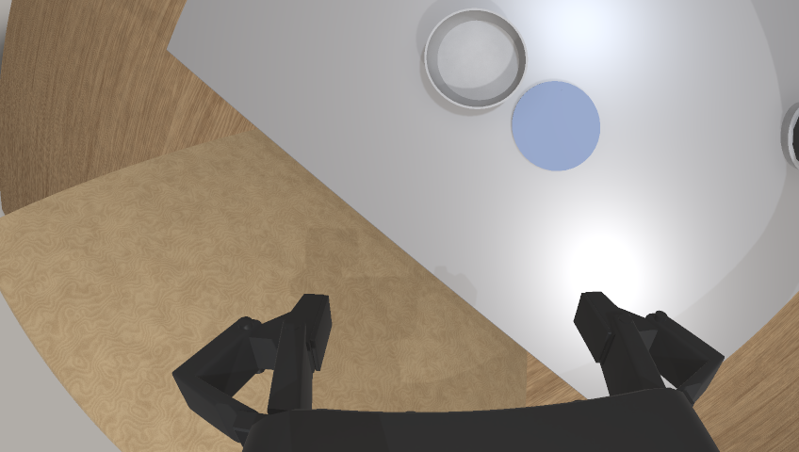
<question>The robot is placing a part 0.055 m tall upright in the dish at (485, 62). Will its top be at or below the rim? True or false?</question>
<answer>False</answer>
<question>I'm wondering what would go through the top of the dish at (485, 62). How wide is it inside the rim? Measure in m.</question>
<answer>0.102</answer>
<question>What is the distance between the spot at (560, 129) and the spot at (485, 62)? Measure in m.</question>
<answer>0.110</answer>
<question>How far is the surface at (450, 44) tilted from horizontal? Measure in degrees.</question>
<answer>0</answer>
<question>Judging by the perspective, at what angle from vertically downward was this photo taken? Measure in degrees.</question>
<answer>27</answer>
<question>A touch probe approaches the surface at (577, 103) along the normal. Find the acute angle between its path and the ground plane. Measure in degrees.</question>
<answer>90</answer>
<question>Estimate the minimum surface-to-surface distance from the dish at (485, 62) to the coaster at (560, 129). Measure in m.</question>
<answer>0.015</answer>
